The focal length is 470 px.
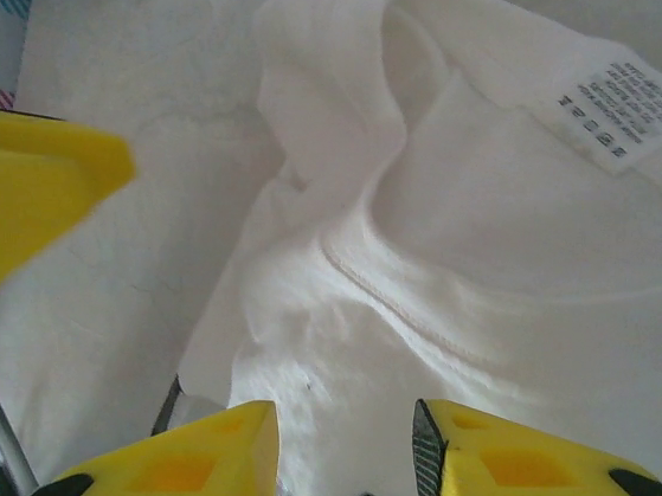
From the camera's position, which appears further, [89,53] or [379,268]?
[89,53]

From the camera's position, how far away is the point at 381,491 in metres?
0.144

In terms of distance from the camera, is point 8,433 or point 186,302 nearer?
point 186,302

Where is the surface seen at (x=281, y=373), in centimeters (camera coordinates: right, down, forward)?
(-1.8, 4.4, 16.5)

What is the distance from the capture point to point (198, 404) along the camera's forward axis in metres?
0.232

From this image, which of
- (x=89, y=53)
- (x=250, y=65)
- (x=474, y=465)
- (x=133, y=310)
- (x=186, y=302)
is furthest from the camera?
(x=89, y=53)

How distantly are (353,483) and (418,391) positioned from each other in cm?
4.2

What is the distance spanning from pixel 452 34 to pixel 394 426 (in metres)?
0.131

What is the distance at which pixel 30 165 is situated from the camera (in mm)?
109

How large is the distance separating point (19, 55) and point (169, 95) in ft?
1.282

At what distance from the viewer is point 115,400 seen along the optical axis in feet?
1.085

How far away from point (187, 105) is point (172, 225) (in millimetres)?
75

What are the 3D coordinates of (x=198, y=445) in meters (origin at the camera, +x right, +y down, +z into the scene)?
(-0.021, 0.031, 0.073)

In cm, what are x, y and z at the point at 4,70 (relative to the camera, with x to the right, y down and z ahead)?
(-38.7, -21.1, 55.3)

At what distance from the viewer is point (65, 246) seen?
0.404 m

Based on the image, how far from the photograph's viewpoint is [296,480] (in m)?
0.159

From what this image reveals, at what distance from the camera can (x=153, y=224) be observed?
310 mm

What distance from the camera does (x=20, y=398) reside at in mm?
459

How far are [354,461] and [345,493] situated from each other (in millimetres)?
13

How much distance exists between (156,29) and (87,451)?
31.7cm

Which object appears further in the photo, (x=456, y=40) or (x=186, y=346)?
(x=186, y=346)

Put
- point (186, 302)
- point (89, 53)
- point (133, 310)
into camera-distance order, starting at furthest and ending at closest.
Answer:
point (89, 53), point (133, 310), point (186, 302)

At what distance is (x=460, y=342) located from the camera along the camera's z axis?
0.122m
